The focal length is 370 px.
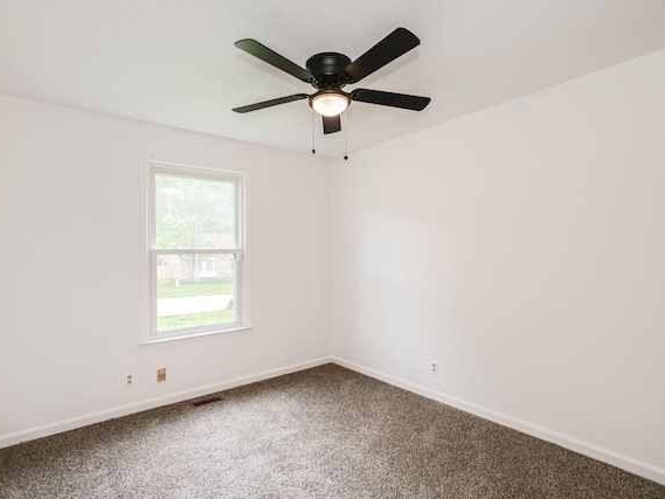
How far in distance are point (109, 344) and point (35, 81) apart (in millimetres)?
1991

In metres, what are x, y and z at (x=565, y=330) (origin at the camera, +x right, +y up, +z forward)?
(1.61, -0.56, 2.61)

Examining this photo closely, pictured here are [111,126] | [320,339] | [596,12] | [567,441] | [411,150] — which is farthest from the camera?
[320,339]

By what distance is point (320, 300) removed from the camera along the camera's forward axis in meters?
4.48

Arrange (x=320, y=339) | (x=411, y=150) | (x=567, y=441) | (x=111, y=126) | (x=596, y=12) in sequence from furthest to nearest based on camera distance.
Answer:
(x=320, y=339), (x=411, y=150), (x=111, y=126), (x=567, y=441), (x=596, y=12)

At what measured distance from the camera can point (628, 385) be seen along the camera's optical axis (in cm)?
234

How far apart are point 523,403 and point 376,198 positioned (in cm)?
228

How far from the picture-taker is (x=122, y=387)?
10.1 feet

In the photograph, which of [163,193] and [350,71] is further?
[163,193]

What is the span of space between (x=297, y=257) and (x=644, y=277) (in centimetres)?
303

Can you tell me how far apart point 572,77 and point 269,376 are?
3.70 m

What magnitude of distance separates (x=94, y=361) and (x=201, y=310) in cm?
98

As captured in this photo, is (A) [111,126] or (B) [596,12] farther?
(A) [111,126]

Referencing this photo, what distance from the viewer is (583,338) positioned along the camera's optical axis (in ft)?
8.26

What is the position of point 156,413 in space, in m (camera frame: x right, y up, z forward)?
(-1.50, -1.39, 3.12)

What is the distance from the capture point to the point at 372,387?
3.71m

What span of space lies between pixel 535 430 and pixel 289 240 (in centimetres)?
284

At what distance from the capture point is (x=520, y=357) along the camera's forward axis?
2.84 meters

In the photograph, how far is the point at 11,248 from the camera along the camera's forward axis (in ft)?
8.59

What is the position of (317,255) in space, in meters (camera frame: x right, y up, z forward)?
(-0.19, -0.07, 4.45)

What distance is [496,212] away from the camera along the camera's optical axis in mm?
2995

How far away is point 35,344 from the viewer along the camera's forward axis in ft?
8.90

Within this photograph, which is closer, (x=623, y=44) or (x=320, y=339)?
(x=623, y=44)
